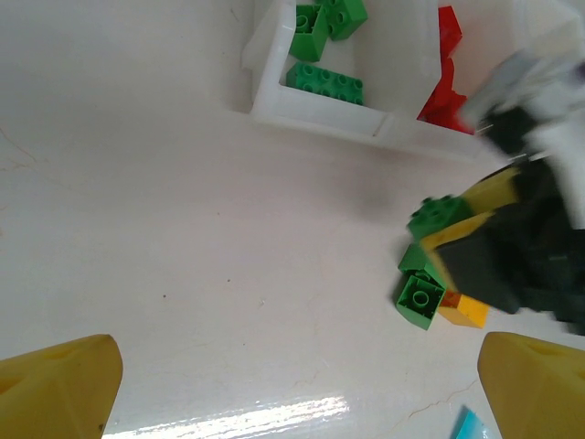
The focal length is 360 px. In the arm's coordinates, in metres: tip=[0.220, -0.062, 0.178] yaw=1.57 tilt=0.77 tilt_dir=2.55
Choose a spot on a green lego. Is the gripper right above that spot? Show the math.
Green lego: pixel (437, 216)
Spot straight below the gripper: (181, 310)
Error right in the picture ≈ 0.153 m
Error up in the picture ≈ 0.060 m
Picture right, in the arm's axes = (cos(yaw), sin(yaw)) = (cos(1.57), sin(1.57)) = (0.001, 1.000)
Picture up, in the arm's axes = (-sin(yaw), cos(yaw)) = (-1.000, 0.001)
Move = error right × picture right + error up × picture up = 0.153 × (0.001, 1.000) + 0.060 × (-1.000, 0.001) = (-0.060, 0.153) m
Target = tip + move = (0.220, -0.062) + (-0.060, 0.153) = (0.160, 0.091) m
Length of the move = √((-0.060)² + 0.153²) = 0.164 m
Lined up (within 0.02 m)? 0.164 ≥ 0.02, so no
